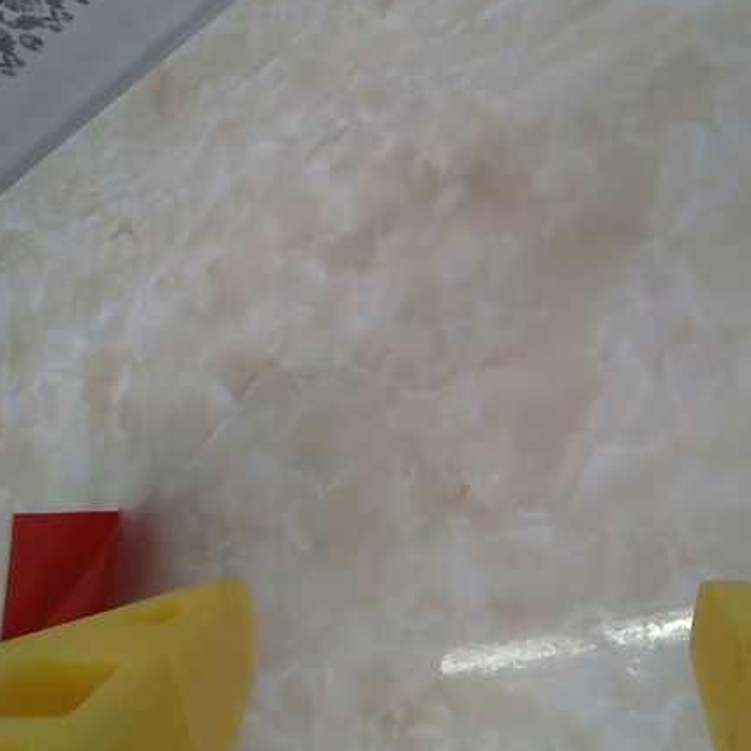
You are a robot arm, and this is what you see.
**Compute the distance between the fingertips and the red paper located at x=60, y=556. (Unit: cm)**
30.2

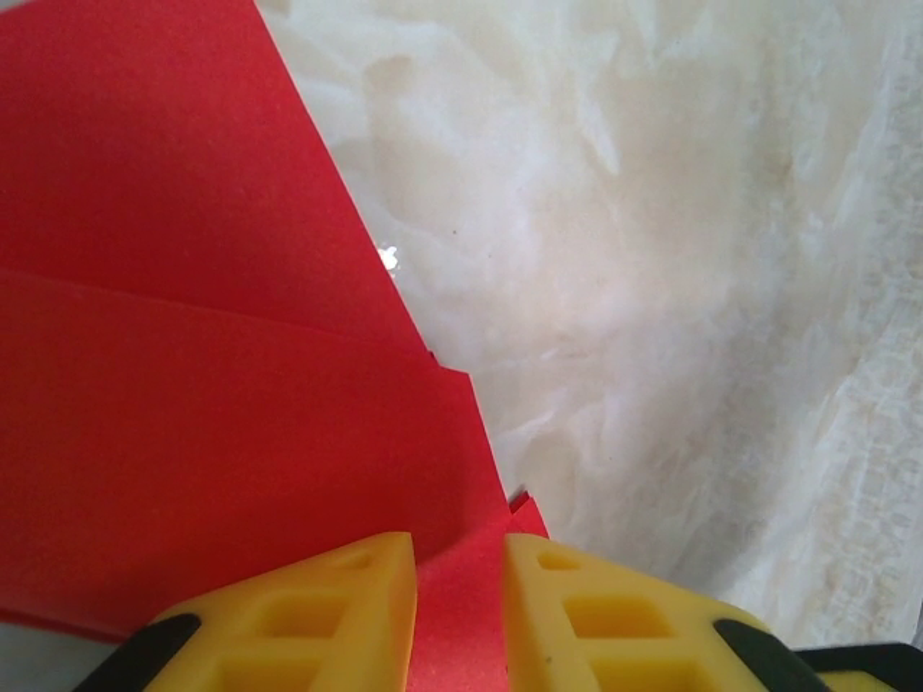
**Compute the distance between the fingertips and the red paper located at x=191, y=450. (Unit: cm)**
4.7

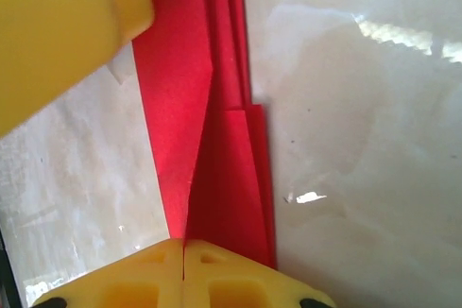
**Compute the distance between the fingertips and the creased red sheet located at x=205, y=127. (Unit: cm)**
3.3

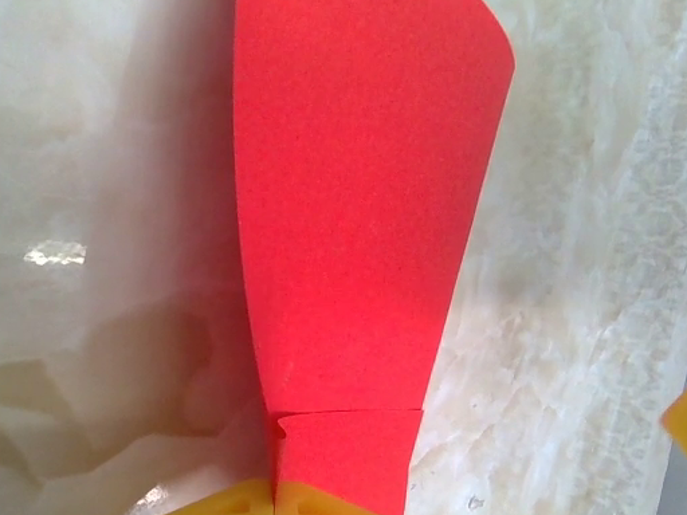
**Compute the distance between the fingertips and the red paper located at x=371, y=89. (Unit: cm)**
8.7

